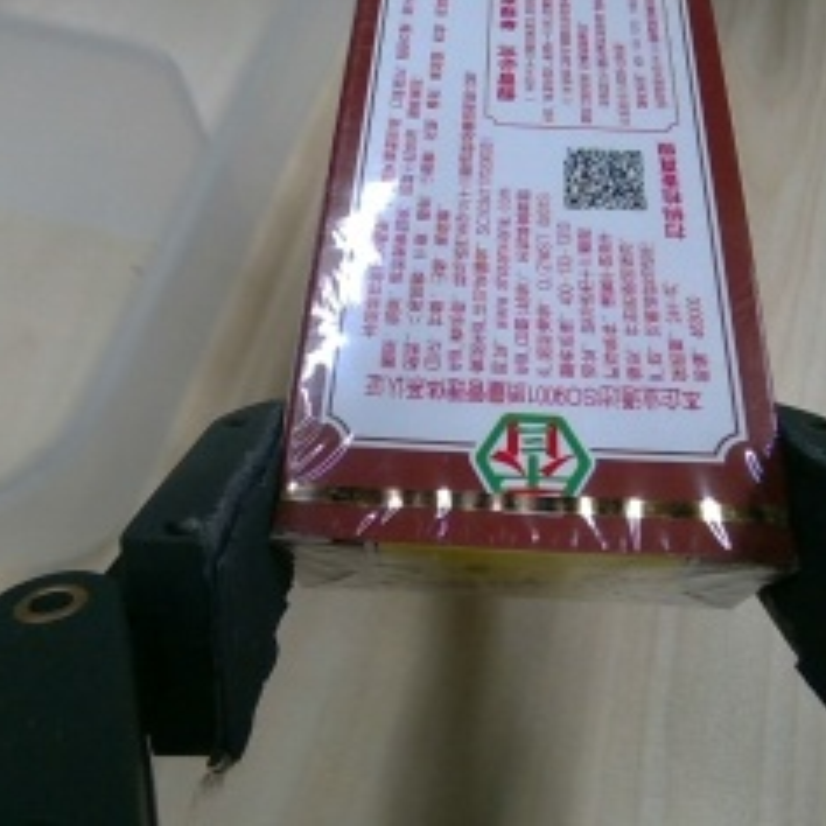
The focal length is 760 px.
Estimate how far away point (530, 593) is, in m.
0.10
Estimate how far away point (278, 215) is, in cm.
19.8
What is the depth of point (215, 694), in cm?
7.0
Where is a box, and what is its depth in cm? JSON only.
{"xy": [530, 432], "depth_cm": 8.7}
